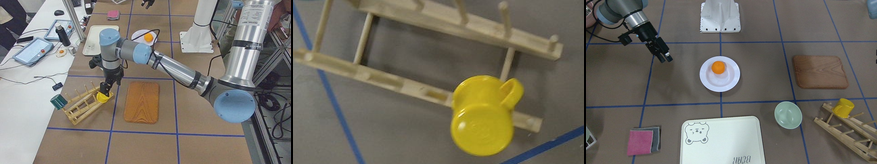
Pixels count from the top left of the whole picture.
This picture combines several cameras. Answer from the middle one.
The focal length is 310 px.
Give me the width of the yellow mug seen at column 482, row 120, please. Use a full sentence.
To grasp the yellow mug seen at column 482, row 120, the gripper must open about 6.4 cm.

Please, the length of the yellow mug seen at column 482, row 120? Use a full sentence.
At its longest, the yellow mug seen at column 482, row 120 measures roughly 9.4 cm.

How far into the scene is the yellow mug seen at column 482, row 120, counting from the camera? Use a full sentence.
The camera sees the yellow mug seen at column 482, row 120 at a depth of 32.4 cm.

